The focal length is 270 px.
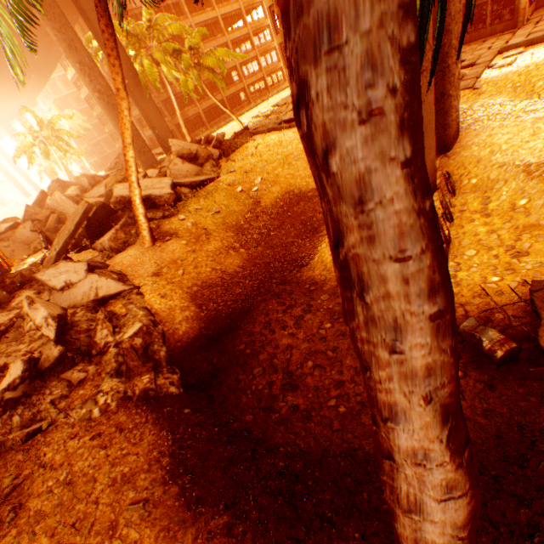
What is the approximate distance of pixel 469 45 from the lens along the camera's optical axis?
64.3ft

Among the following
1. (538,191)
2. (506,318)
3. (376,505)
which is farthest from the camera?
(538,191)

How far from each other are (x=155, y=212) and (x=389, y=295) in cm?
1349

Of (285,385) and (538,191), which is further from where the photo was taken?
(538,191)

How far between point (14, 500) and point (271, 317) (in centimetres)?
686

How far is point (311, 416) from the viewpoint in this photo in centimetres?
610

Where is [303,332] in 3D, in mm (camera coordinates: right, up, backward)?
(972, -1854, -8297)

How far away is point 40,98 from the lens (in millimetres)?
60719

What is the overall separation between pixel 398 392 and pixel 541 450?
18.8 feet

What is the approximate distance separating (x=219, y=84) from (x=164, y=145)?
27.6ft

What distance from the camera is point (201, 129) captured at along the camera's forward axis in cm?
4047

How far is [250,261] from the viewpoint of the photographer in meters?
11.5

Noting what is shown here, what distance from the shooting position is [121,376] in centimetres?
726

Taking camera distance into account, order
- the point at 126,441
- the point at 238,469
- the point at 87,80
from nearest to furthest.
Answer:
the point at 238,469, the point at 126,441, the point at 87,80

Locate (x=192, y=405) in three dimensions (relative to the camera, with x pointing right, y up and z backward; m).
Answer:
(-1.96, -3.30, -6.70)

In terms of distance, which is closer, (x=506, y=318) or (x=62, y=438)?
(x=62, y=438)

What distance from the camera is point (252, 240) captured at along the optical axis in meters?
12.1

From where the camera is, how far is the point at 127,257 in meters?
11.1

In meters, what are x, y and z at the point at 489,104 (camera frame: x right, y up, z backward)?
(10.11, 7.82, -12.66)

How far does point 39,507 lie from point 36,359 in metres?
3.34

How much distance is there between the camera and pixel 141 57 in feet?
75.0

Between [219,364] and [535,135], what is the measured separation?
44.6ft
